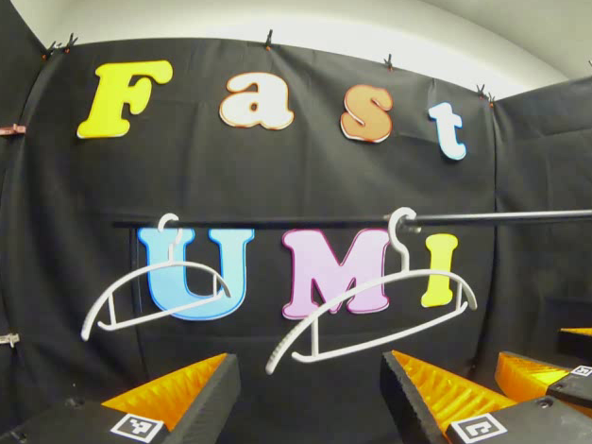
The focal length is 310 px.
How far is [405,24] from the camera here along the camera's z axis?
1.353m

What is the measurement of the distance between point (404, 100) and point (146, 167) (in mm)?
971

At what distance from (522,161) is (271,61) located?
117.1 centimetres

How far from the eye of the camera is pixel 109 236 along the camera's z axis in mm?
767

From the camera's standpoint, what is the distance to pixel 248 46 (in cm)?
89.8

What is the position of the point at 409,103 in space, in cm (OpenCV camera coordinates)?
(44.4, -53.4, 105.0)

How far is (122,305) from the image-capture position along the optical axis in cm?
76.1

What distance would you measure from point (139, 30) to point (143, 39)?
0.466 m

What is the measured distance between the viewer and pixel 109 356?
745 mm

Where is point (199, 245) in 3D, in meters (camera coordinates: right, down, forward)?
(-0.279, 0.076, 0.838)

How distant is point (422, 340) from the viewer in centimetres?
99.3

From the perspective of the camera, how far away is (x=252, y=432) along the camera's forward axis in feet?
2.633

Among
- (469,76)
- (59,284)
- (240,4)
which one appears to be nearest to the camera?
(59,284)

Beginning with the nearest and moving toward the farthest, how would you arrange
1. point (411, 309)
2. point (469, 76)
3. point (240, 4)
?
1. point (411, 309)
2. point (240, 4)
3. point (469, 76)

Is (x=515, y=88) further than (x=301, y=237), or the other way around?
(x=515, y=88)

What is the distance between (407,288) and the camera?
1003 millimetres

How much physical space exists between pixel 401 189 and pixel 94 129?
41.79 inches

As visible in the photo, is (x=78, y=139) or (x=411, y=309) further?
(x=411, y=309)

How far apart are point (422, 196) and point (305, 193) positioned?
0.449 m

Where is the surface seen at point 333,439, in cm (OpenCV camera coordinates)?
(12.8, 93.4, 85.0)

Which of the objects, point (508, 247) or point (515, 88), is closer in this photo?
point (508, 247)

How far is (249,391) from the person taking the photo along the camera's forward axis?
0.815 meters

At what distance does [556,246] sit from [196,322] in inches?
51.21
